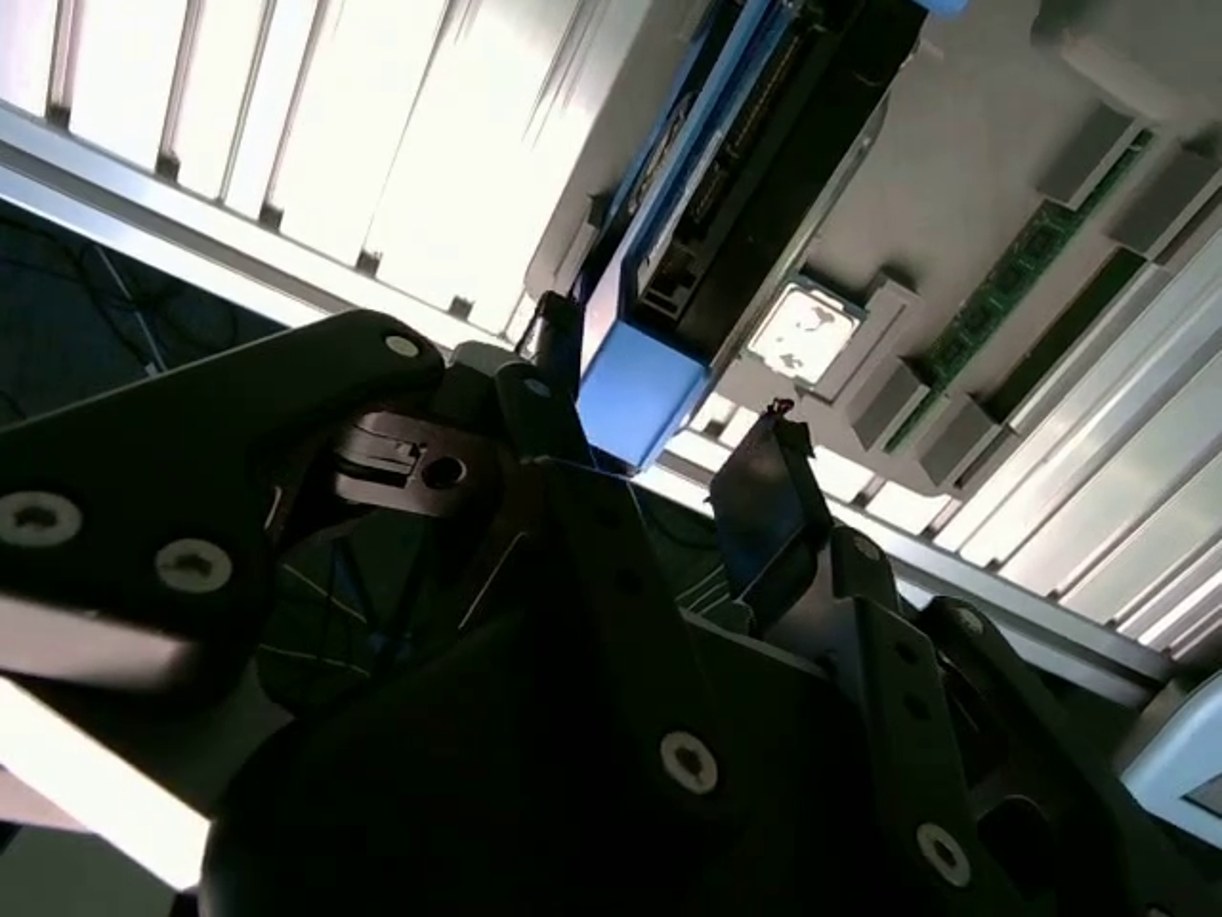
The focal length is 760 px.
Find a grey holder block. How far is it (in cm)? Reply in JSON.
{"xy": [884, 402], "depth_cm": 30.1}
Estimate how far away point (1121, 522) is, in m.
0.349
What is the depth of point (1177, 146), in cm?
26.1
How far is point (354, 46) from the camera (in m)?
0.258
